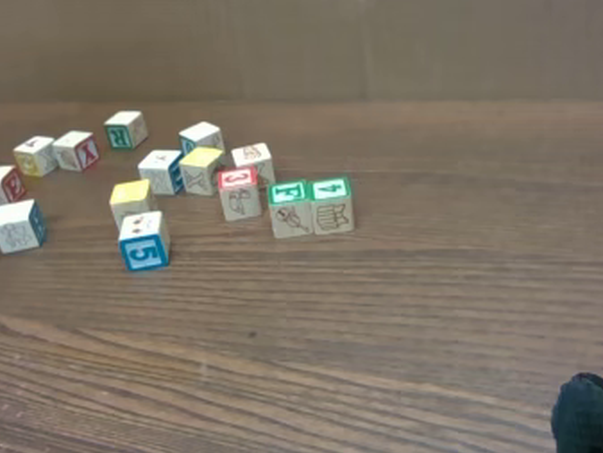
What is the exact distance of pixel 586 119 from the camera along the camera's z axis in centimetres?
53.3

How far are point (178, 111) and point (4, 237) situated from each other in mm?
283

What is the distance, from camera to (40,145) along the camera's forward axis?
56.7 centimetres

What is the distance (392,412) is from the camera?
0.991ft

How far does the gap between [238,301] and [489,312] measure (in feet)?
0.512

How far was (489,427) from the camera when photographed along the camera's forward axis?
0.945 feet

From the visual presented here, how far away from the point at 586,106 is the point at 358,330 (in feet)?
1.174

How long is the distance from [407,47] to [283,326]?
359 mm

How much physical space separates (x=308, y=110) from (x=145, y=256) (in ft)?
0.938

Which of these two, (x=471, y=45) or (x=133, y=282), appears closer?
(x=133, y=282)

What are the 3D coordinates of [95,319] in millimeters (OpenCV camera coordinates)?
(-138, 62, 389)

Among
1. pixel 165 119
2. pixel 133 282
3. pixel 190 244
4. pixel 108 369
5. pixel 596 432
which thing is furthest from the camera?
pixel 165 119

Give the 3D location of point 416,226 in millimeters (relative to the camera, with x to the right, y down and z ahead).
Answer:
(84, -1, 431)

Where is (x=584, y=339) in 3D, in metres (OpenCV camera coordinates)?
(0.154, 0.061, 0.325)

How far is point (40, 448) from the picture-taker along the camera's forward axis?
1.013 ft

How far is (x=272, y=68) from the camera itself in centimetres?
65.3

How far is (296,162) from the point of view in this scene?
1.753 ft

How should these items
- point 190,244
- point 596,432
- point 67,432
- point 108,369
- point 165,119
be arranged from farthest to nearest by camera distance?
point 165,119 > point 190,244 > point 108,369 > point 67,432 > point 596,432

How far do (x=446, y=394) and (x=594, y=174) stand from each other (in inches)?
9.88

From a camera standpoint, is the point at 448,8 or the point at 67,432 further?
the point at 448,8

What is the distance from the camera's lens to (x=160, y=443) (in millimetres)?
303

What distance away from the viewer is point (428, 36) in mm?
580
